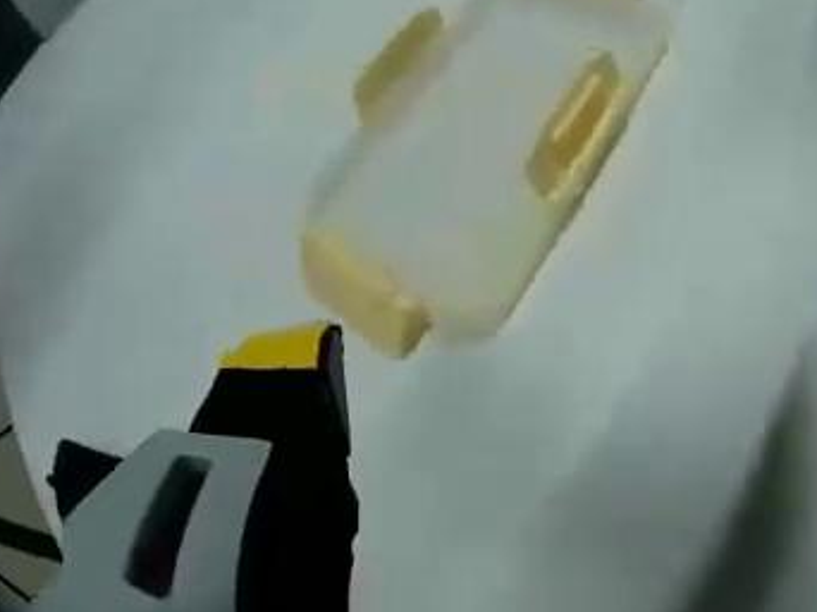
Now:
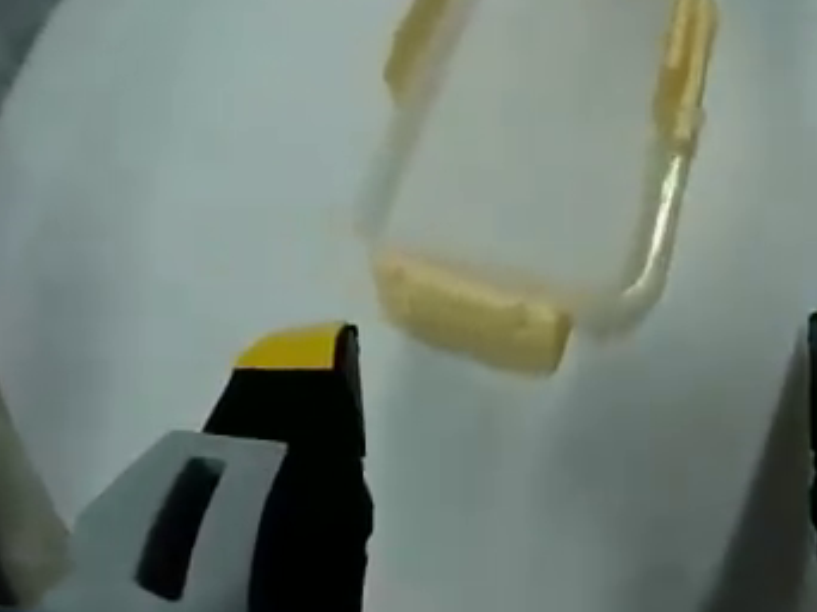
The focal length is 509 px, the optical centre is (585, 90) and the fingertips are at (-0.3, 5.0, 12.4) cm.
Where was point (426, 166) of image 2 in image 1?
[368, 175]
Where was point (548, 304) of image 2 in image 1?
[410, 298]
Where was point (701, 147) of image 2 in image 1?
[588, 203]
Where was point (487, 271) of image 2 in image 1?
[378, 264]
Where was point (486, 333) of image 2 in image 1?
[362, 308]
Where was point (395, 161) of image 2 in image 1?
[347, 165]
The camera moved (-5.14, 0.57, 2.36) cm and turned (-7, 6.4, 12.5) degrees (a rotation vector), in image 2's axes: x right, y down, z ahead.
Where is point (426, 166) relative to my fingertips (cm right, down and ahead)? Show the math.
In image 1: (368, 175)
Lens distortion: too large to triangulate
Estimated depth ≈ 17.6 cm
Right of the camera ≈ -5.8 cm
Down from the camera ≈ 2.7 cm
From the fingertips = (right, down, depth) - fingertips = (-5.8, 2.7, 17.6) - (-0.3, 5.0, 12.4) = (-5.5, -2.3, 5.2) cm
Between the fingers? no
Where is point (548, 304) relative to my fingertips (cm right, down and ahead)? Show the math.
In image 1: (410, 298)
Lens distortion: too large to triangulate
Estimated depth ≈ 13.7 cm
Right of the camera ≈ -1.1 cm
Down from the camera ≈ 6.2 cm
From the fingertips = (right, down, depth) - fingertips = (-1.1, 6.2, 13.7) - (-0.3, 5.0, 12.4) = (-0.8, 1.2, 1.3) cm
Between the fingers? maybe
